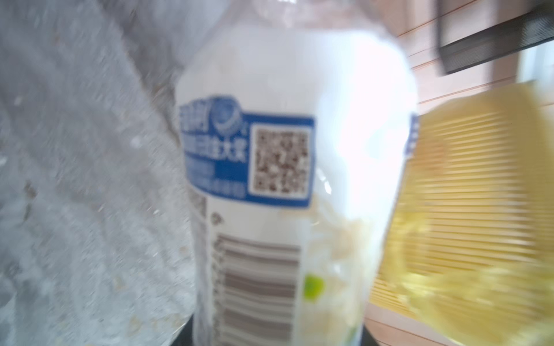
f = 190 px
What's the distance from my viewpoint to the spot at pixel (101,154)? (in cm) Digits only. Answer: 17.8
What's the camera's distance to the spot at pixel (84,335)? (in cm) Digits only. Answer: 16.1
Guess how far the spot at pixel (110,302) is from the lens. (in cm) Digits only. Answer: 17.5
